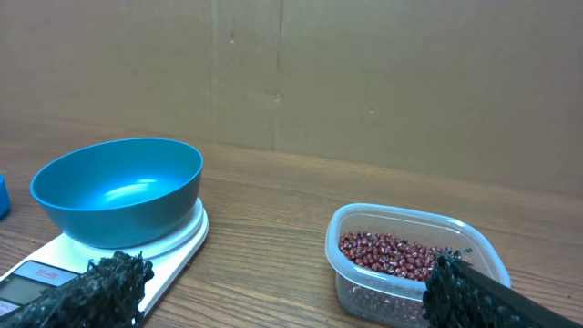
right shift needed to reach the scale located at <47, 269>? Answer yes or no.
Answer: No
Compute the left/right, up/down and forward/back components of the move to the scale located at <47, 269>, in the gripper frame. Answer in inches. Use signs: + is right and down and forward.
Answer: [-9.6, 5.9, 5.9]
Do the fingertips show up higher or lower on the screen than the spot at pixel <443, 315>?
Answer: Higher
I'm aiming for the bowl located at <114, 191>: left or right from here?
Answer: left
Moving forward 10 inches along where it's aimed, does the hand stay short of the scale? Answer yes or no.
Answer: No
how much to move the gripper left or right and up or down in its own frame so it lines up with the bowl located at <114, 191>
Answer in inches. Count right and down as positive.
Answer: [-9.0, 4.8]
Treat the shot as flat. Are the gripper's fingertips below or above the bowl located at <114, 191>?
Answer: Below
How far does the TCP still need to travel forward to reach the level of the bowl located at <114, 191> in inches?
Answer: 10.2
